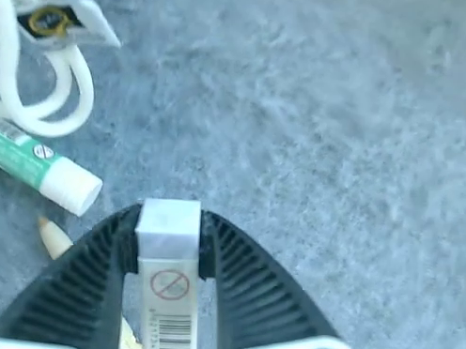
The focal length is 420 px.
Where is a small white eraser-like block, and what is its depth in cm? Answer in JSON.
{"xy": [167, 285], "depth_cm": 12.1}
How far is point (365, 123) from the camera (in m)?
0.22
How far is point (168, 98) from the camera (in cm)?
21.8
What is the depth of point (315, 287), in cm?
20.1
